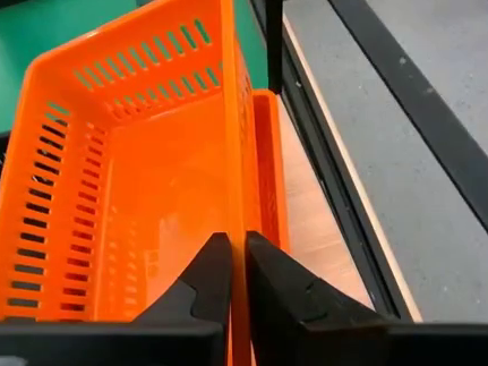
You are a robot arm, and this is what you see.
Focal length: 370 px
**fingertips to the top orange-red basket at x=129, y=193 under 2 in? Format: JSON**
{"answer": false}

